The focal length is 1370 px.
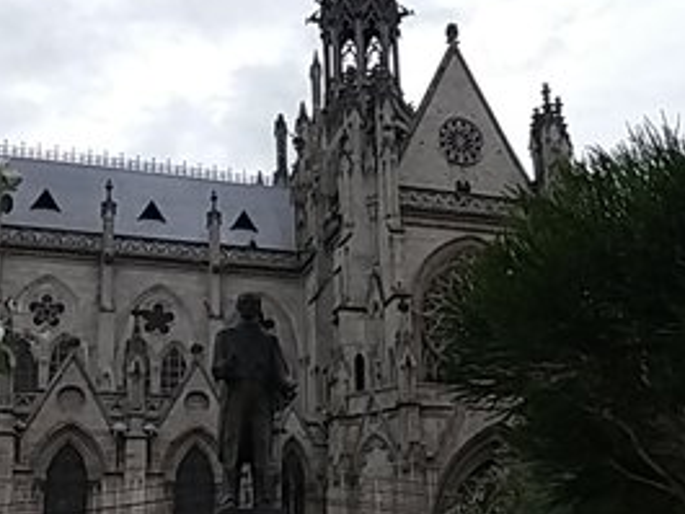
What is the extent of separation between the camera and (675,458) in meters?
17.9

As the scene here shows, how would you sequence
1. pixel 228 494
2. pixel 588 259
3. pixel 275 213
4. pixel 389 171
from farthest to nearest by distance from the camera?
pixel 275 213
pixel 389 171
pixel 228 494
pixel 588 259

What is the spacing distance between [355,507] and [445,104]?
17.3m

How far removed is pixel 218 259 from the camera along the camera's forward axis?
56.9 m

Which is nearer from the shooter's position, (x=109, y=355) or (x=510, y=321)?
(x=510, y=321)

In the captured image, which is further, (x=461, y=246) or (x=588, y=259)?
(x=461, y=246)

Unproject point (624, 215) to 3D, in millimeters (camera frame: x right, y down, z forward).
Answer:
(3674, -542, 17696)

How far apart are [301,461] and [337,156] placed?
12.2m

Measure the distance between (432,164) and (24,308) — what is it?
17.0m

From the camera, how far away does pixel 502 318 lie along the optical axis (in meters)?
17.8

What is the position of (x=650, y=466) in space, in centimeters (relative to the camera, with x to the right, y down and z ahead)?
(418, 285, 1835)

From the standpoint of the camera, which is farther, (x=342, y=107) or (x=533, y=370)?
(x=342, y=107)

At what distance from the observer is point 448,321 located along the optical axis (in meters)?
21.2

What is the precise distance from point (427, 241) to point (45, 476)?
51.2ft

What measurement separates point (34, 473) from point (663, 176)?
3386 centimetres

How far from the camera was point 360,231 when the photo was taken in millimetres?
48358

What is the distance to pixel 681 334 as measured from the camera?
16.3 meters

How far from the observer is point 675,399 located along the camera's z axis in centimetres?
1671

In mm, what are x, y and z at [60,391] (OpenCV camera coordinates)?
(-9839, 4719, 48628)

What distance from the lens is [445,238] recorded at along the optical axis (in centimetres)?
4937

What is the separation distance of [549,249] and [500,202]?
107 feet

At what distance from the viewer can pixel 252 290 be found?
5682cm

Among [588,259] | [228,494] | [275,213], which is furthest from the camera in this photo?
[275,213]
